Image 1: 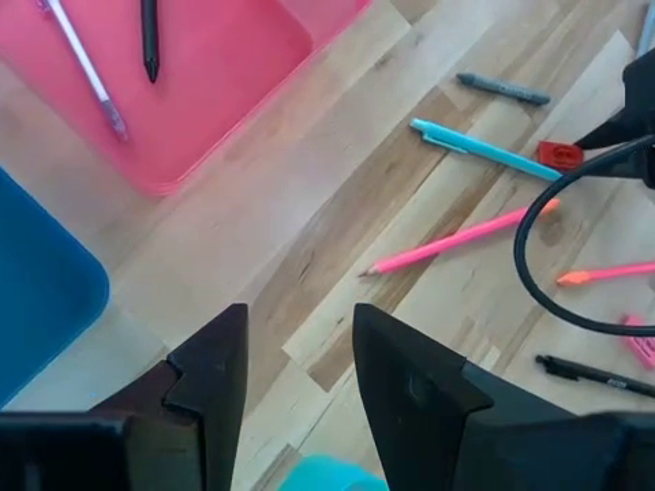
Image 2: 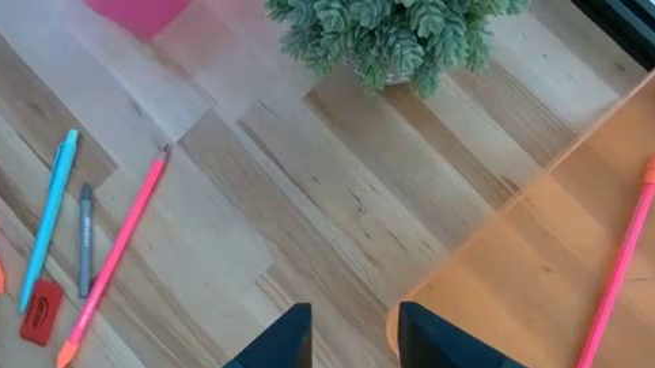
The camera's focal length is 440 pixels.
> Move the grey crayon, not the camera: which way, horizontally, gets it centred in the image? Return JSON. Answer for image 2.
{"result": "right"}
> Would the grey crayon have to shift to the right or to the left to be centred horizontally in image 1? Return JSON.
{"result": "left"}
